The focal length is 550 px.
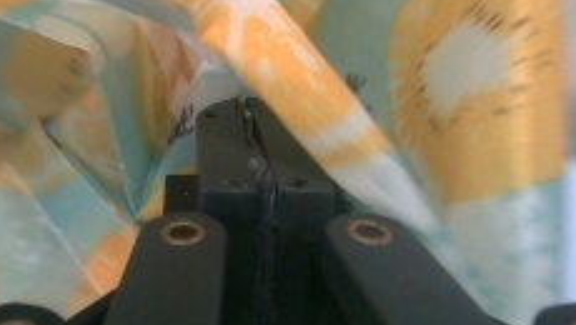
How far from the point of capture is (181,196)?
0.288ft

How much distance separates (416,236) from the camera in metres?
0.083

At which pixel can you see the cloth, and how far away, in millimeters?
(256, 51), 86 millimeters

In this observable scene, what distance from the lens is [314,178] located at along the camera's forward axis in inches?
3.29

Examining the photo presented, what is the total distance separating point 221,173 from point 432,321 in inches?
1.45

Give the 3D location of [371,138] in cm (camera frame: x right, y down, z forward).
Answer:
(1.2, -0.4, 8.6)

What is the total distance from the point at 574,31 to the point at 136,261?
0.297 ft

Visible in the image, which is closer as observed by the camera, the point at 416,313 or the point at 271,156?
the point at 416,313

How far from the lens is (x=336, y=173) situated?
0.085 meters

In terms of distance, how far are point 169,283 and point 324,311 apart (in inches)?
1.00

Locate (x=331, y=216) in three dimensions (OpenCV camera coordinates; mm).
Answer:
(6, 8, 81)

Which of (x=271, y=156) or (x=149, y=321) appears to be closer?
(x=149, y=321)

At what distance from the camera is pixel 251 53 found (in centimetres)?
8.6

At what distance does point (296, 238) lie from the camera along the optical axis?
0.081 meters

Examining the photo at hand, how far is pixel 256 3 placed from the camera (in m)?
0.088

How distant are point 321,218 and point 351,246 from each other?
0.40 inches

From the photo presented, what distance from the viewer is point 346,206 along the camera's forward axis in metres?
0.085
